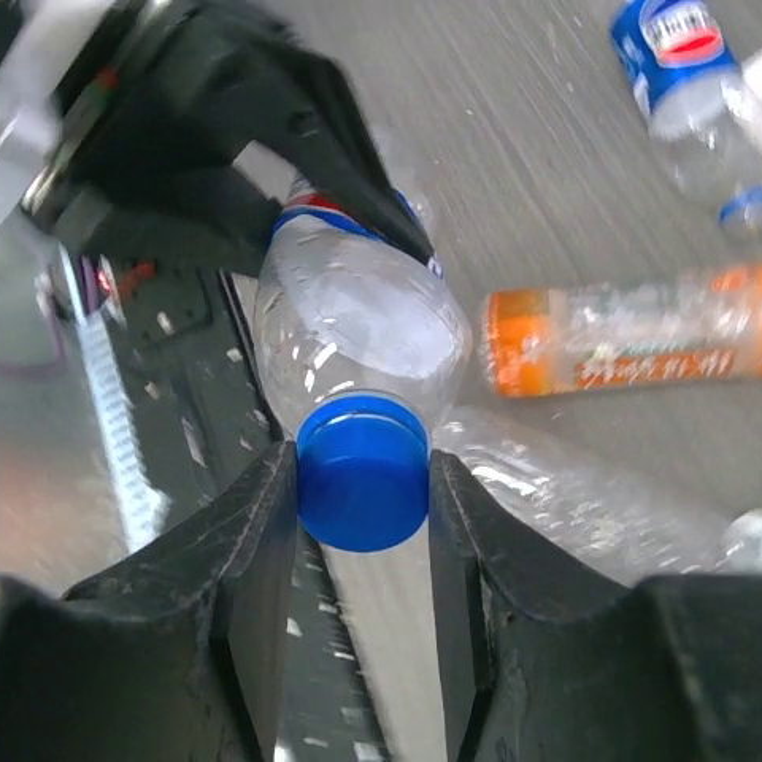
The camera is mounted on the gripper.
If the robot moves its gripper to the left, does the gripper head toward the orange-labelled bottle? Return a boolean.
False

fingertips past the orange-labelled bottle after moving the gripper 370 mm forward? Return a boolean.
True

Judging by depth from the camera, is the orange-labelled bottle closer or farther than the round blue cap seen at (361,435)?
farther

